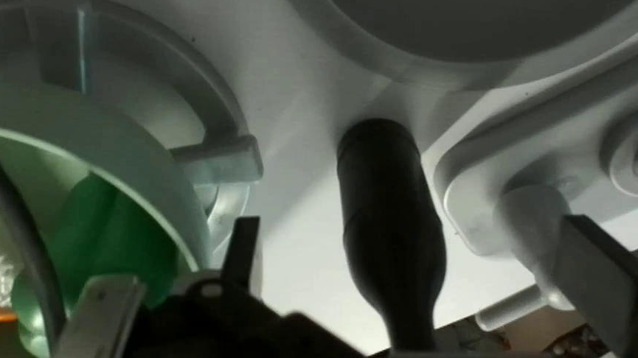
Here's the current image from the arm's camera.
Prompt: How far from the camera would you say the spot at (532, 79) is, in centimeters?
Response: 19.4

Prompt: How far from the camera would you say the spot at (490, 147) is, in centimeters?
Response: 20.0

Prompt: How far from the camera would you say the spot at (350, 48) is, in centimeters?
Response: 18.9

Prompt: How far from the camera would you say the spot at (504, 30) is, in centimeters?
Response: 18.9

